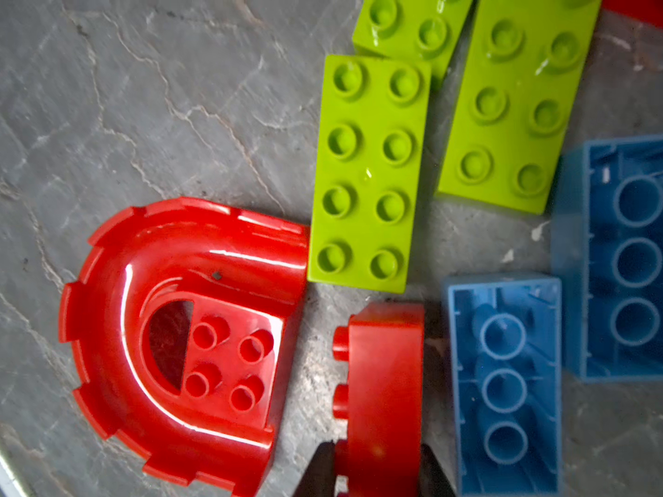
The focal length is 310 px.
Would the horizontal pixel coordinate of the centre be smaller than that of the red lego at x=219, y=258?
No

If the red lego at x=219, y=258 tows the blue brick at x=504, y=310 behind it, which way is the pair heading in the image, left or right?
Left

